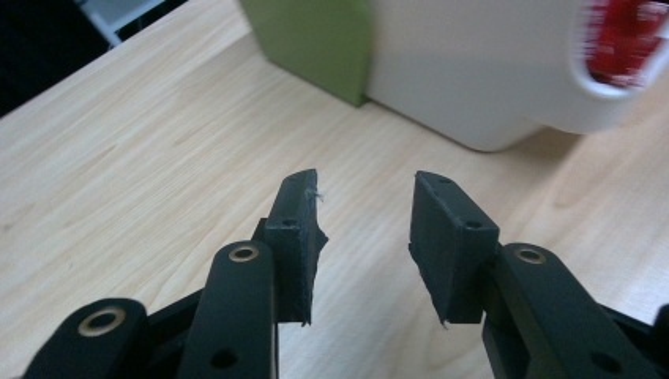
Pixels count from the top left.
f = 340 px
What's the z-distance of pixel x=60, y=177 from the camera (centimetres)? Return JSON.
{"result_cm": 27.4}
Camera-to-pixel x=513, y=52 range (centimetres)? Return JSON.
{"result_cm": 11.9}
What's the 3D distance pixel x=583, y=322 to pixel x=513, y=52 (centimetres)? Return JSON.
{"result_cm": 9.8}
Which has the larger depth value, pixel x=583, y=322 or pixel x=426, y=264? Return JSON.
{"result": "pixel x=426, y=264"}
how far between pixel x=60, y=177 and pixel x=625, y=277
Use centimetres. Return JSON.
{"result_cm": 36.5}
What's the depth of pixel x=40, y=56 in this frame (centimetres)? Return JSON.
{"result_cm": 149.3}
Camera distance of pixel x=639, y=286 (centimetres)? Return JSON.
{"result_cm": 12.5}
